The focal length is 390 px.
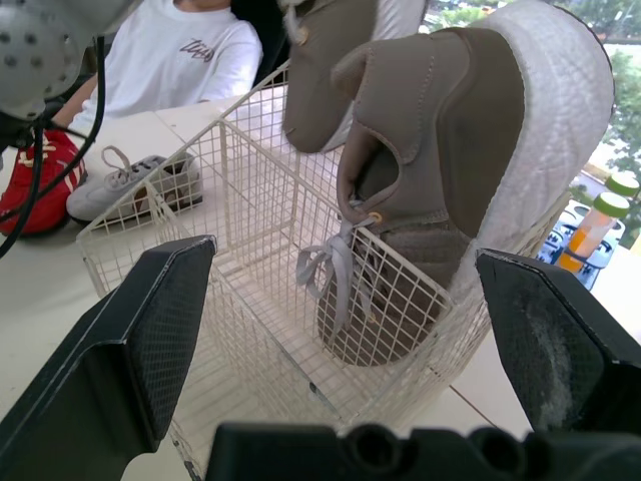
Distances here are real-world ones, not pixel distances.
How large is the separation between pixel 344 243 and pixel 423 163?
0.059 m

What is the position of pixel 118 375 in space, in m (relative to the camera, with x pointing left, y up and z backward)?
(0.031, -0.022, -0.060)

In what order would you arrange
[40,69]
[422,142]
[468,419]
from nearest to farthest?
[422,142] → [40,69] → [468,419]

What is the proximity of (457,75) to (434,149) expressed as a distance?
29 millimetres

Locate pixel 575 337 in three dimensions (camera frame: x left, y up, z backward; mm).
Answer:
(-43, -17, -65)

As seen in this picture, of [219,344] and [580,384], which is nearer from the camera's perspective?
[580,384]

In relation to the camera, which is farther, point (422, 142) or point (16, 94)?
point (16, 94)

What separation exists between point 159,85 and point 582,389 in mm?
970

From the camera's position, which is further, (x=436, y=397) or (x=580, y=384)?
(x=436, y=397)

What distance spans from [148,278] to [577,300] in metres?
0.078

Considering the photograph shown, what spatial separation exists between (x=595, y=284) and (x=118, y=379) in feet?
1.771

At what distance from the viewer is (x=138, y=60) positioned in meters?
0.863

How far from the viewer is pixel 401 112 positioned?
0.154m

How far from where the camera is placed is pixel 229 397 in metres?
0.316

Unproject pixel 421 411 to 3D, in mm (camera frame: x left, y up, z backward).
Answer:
(-85, -145, -320)

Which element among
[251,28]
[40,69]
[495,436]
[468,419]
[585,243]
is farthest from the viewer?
[251,28]

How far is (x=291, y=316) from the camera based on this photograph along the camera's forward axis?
1.240ft

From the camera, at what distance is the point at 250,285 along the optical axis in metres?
0.407

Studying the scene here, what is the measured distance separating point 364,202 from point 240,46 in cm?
80.2

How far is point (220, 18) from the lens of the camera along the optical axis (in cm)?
84.2

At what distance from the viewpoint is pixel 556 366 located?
69 mm

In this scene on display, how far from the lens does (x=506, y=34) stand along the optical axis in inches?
6.16

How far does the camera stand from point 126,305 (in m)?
0.064
